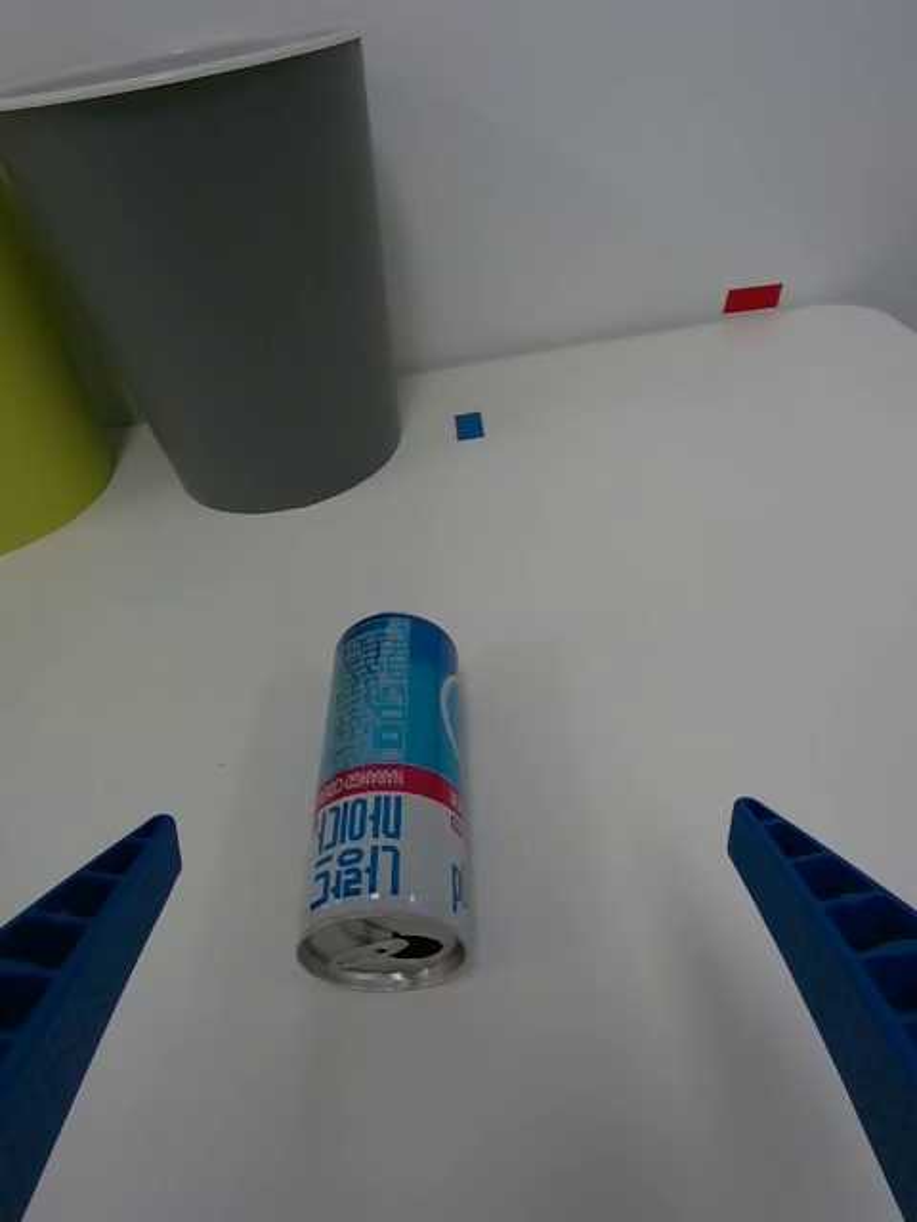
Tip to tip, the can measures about 0.136 m.
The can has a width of 0.050 m.
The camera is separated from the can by 0.239 m.
